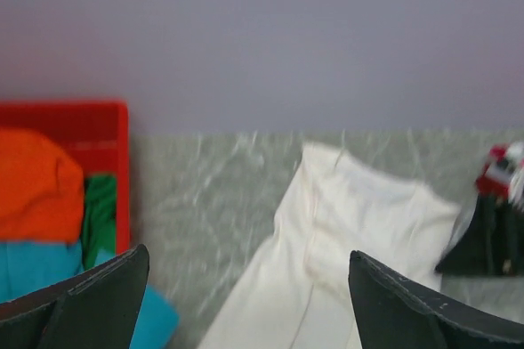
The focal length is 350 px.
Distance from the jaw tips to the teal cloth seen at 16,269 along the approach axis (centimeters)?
It's 11.3 cm.
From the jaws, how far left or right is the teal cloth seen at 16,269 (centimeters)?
My estimate is 26.8 cm left.
